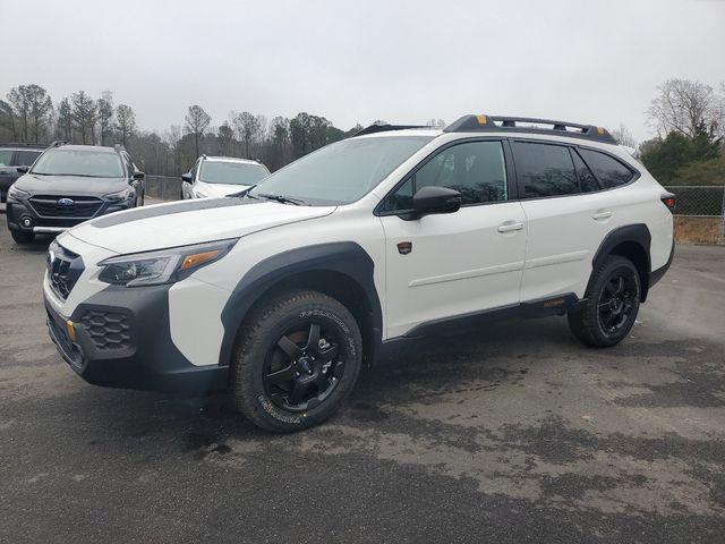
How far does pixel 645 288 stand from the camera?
509 centimetres

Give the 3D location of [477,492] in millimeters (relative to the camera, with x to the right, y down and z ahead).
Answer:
(549, 1051, 2703)

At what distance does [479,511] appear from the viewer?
2.55 metres

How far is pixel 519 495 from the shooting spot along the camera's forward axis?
8.78 ft

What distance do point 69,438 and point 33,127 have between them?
53.0 m

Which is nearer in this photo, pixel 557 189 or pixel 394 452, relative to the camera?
pixel 394 452

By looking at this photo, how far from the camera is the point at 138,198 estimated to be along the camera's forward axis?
10.3m

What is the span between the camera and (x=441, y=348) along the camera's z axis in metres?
4.82

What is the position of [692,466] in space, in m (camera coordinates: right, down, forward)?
(1.76, 1.03, 3.02)

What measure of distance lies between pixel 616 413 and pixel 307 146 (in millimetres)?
37831

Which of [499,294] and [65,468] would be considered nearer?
[65,468]

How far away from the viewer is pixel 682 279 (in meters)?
9.02

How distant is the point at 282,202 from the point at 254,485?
5.73 ft

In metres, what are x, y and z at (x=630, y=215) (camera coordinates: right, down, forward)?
(2.26, -0.47, 4.79)

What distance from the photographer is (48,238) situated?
10828mm

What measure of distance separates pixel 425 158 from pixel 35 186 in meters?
7.68

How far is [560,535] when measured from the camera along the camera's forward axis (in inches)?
94.3

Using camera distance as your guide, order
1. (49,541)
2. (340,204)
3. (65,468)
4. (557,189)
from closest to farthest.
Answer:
(49,541)
(65,468)
(340,204)
(557,189)

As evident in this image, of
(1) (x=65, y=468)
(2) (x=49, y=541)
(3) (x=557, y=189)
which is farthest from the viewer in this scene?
(3) (x=557, y=189)

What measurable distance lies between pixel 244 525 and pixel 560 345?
3512mm

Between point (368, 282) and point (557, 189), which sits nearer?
point (368, 282)

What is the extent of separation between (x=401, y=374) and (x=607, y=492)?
176 cm

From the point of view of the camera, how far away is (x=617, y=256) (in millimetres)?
4824
